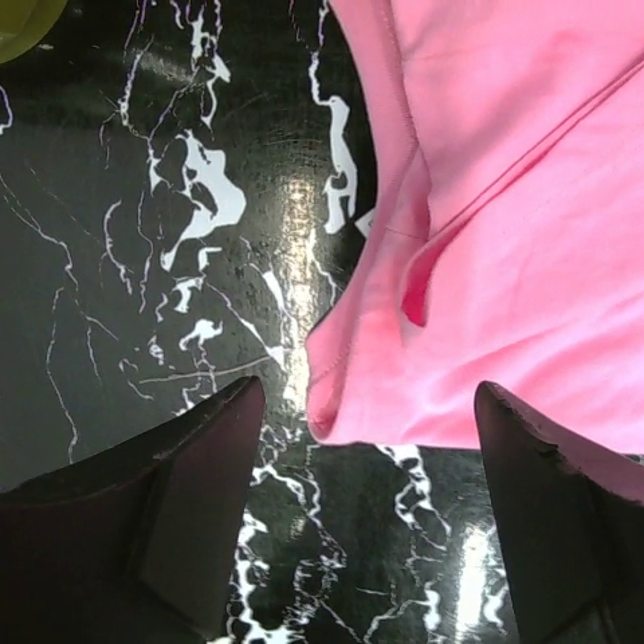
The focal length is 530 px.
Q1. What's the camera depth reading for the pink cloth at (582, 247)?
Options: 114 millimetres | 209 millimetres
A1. 209 millimetres

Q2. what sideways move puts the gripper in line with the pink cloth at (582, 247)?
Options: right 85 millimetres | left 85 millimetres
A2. right 85 millimetres

